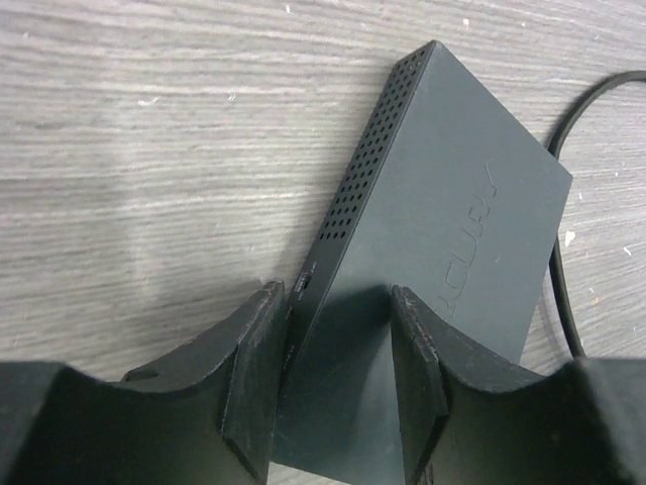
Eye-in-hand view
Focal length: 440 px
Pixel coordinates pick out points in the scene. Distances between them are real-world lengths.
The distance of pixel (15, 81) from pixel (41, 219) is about 38 millimetres.
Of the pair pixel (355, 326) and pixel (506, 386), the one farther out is pixel (355, 326).
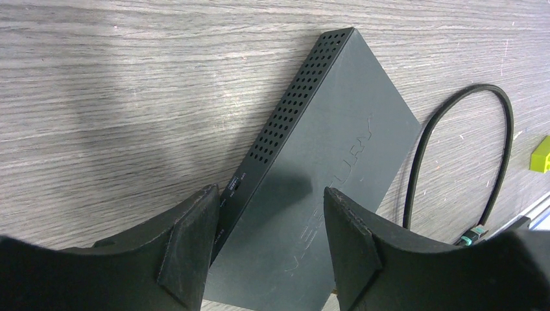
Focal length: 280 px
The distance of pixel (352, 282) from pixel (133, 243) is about 69 millimetres.
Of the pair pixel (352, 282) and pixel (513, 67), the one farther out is pixel (513, 67).
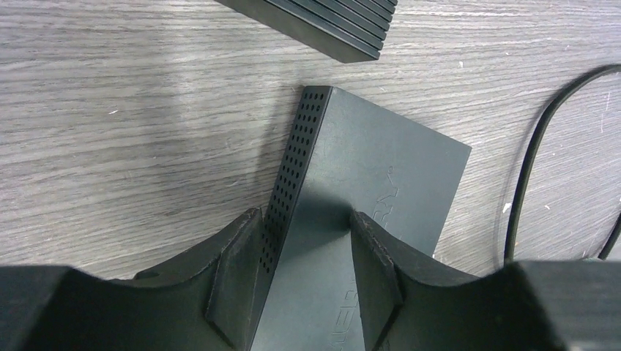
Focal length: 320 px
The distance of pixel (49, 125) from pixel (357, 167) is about 118 millimetres.
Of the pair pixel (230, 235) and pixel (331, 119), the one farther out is pixel (331, 119).
